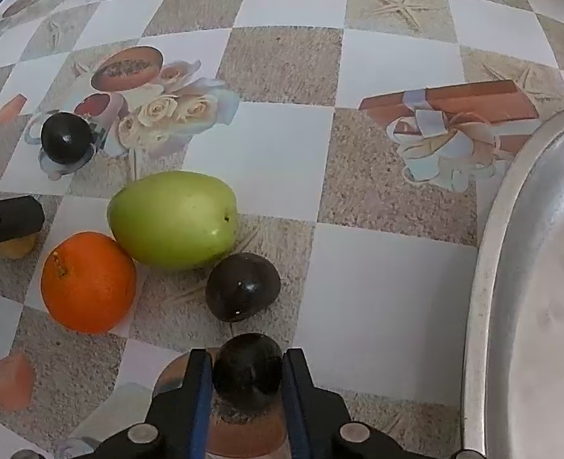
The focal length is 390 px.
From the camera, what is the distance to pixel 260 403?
0.12m

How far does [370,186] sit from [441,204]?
3.1 cm

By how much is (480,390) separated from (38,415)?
0.17 m

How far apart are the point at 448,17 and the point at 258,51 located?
120mm

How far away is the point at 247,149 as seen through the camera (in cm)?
17.4

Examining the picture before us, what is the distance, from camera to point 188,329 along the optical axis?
0.14 m

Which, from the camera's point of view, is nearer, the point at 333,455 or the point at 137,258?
the point at 333,455

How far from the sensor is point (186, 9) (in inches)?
9.11

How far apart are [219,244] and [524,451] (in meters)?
0.14

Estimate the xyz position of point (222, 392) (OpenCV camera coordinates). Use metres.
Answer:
(-0.019, 0.053, 0.116)

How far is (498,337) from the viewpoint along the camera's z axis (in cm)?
11.1

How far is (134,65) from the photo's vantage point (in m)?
0.22

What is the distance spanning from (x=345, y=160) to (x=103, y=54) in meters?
0.19

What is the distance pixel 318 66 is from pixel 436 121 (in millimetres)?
67

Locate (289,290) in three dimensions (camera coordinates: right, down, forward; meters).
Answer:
(0.003, 0.023, 0.145)

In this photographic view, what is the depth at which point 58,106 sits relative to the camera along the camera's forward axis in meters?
0.21

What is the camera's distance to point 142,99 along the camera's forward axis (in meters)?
0.20

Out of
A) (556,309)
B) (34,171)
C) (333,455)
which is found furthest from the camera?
(34,171)

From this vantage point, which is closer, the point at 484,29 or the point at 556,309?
the point at 556,309

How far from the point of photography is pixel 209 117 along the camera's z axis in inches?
7.30

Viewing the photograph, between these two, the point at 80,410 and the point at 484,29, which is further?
the point at 484,29

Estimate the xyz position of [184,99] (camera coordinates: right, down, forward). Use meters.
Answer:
(-0.050, -0.070, 0.194)

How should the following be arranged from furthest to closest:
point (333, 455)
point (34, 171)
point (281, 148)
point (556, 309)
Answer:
point (34, 171)
point (281, 148)
point (556, 309)
point (333, 455)
